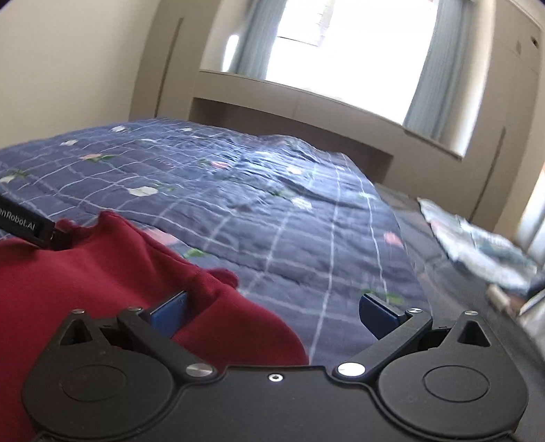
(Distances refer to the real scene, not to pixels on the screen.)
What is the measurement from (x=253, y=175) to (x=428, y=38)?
85.25 inches

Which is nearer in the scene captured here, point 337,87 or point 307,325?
point 307,325

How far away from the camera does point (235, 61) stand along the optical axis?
5.810 ft

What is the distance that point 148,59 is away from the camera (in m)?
1.459

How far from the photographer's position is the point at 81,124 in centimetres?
122.5

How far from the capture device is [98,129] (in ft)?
2.165

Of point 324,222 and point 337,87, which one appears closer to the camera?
point 324,222

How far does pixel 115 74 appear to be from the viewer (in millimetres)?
1312

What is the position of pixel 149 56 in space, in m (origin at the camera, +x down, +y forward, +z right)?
(-1.202, 1.449, -0.888)

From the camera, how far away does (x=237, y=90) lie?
149.3 cm

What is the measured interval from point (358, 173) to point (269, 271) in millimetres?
716

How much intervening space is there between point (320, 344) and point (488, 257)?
2.491ft

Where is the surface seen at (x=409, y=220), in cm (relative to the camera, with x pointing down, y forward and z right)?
(-0.5, 70.7, 41.3)

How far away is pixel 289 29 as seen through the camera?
68.81 inches

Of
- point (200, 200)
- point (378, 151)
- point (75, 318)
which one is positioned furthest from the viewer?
point (378, 151)

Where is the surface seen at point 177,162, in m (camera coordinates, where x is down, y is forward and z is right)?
(-0.128, 0.527, -0.205)

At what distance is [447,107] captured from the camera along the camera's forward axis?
1.581 m

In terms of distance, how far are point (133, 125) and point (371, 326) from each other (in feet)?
3.149

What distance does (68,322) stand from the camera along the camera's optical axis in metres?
0.066

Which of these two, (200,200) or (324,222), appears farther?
(324,222)

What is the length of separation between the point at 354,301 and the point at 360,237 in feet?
0.514

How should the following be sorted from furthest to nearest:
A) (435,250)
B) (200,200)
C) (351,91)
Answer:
1. (351,91)
2. (435,250)
3. (200,200)

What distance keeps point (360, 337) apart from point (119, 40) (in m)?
1.959
